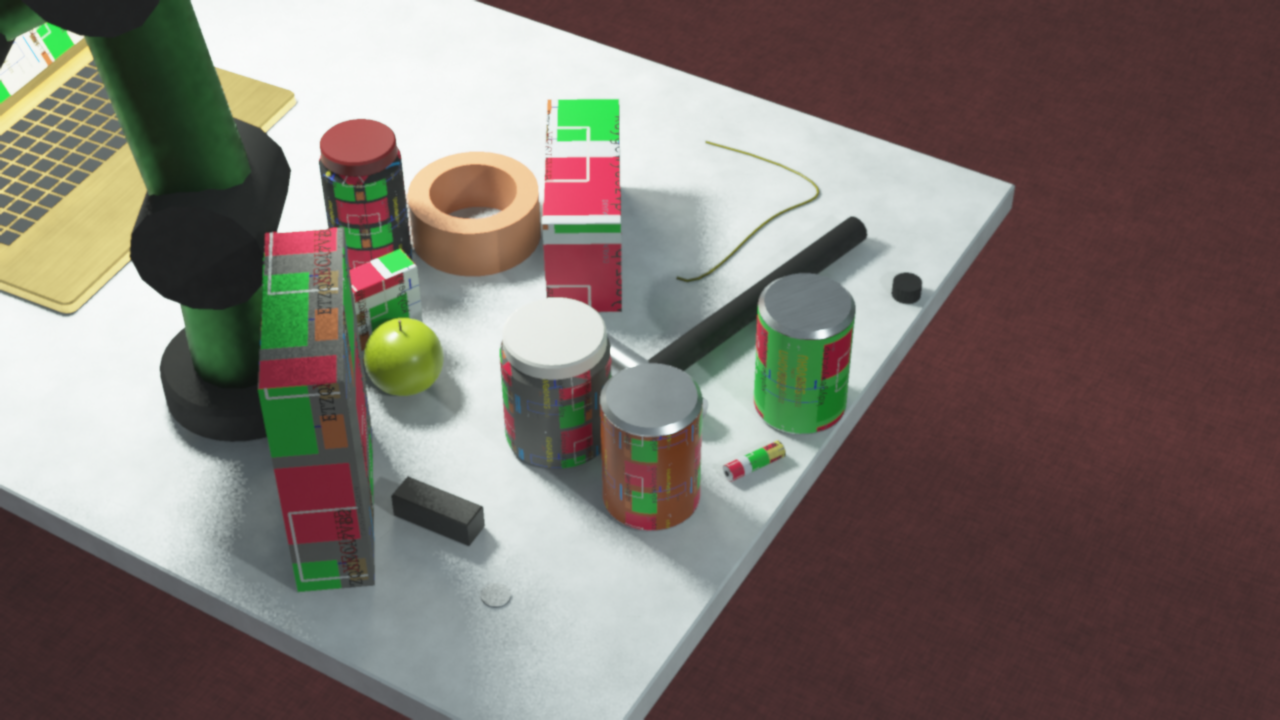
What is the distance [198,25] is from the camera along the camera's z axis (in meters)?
1.31

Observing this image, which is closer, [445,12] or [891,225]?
[891,225]

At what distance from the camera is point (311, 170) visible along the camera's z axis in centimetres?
175.3

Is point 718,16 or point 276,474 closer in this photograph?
point 276,474

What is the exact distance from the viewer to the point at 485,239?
1620 mm

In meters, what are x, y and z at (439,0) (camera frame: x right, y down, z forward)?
(-0.204, -0.366, 1.956)

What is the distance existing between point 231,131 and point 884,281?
1.892 ft

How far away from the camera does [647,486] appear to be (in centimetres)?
139.7

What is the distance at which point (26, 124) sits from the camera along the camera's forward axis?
1783 millimetres

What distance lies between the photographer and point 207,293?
4.618 ft

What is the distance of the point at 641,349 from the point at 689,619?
28.4cm

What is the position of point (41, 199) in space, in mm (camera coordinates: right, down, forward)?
(-530, -142, 1703)

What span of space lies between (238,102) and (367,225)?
0.30 meters

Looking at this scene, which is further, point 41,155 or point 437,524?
point 41,155

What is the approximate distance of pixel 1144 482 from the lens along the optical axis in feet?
8.59

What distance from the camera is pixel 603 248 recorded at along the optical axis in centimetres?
156.3

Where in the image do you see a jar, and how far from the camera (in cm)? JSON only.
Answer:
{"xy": [554, 381], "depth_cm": 141.6}

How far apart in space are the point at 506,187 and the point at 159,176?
1.303ft
